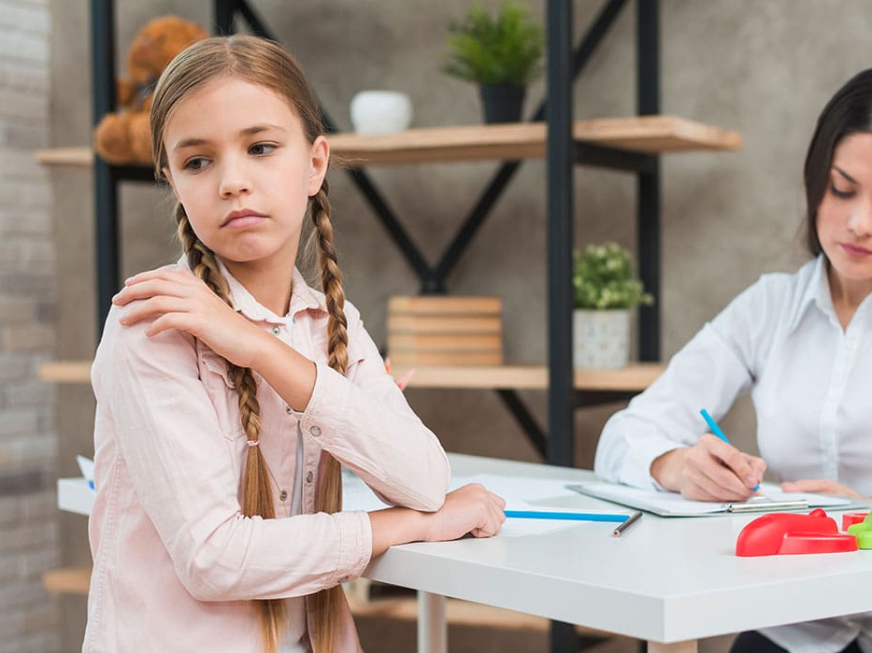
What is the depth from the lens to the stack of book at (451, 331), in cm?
259.6
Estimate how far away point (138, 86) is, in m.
2.736
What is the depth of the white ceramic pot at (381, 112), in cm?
261.1
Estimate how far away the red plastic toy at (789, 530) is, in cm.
103.3
